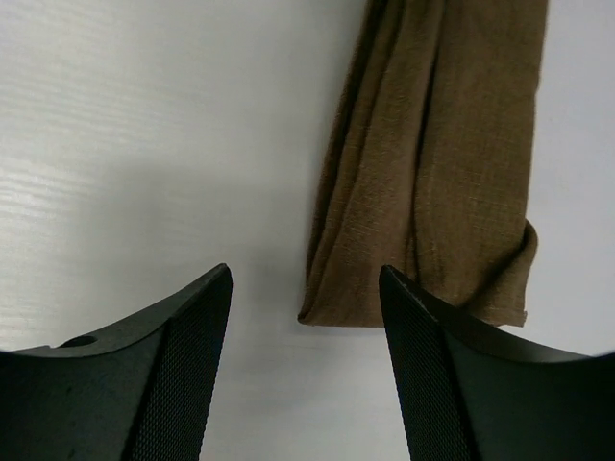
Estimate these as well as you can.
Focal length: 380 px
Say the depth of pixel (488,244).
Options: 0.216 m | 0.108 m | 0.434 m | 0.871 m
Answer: 0.216 m
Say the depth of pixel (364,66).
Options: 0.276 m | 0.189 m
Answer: 0.189 m
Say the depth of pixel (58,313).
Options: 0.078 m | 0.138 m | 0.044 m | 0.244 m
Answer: 0.138 m
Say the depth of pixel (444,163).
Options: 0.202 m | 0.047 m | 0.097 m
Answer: 0.202 m
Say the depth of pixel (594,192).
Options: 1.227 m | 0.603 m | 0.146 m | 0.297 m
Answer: 0.297 m
